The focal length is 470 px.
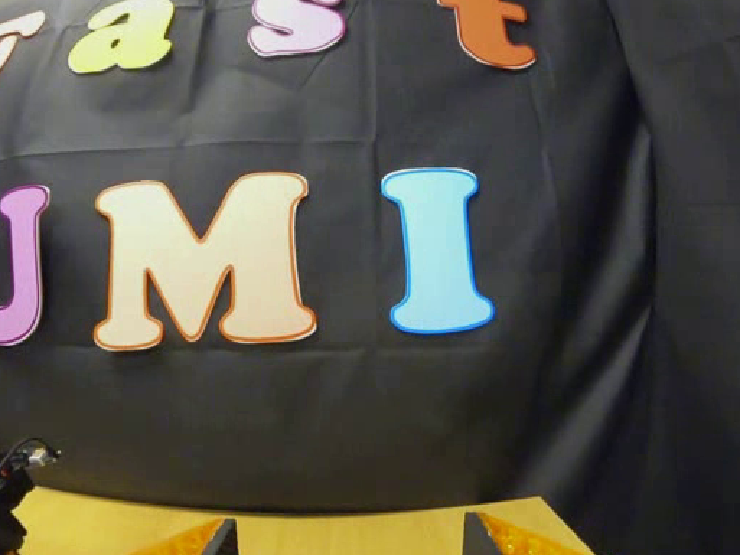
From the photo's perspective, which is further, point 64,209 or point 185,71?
point 185,71

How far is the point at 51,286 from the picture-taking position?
0.731 m

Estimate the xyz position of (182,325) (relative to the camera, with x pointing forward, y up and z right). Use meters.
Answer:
(0.745, -0.088, -0.319)

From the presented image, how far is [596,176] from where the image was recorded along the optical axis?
2.990ft

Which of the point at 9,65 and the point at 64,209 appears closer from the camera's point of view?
the point at 64,209

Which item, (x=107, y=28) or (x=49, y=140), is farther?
(x=107, y=28)

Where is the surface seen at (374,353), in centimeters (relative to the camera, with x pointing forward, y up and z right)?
(76.4, -14.3, 0.8)

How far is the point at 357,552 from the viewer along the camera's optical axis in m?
0.611

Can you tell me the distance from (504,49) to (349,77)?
0.425 meters

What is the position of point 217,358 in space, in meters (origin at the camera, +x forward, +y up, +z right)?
(0.743, -0.151, -0.257)

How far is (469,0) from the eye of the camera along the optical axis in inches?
42.40

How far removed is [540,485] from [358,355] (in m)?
0.477

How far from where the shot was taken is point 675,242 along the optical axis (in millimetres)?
855

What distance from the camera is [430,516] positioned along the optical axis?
2.384 feet

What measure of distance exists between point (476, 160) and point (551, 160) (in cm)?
17.2

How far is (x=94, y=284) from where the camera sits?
29.29 inches

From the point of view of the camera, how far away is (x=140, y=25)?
0.952 meters

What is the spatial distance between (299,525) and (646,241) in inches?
37.81

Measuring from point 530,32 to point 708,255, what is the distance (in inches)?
31.41

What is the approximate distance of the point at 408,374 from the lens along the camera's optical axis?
764 millimetres

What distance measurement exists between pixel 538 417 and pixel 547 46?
3.390 ft
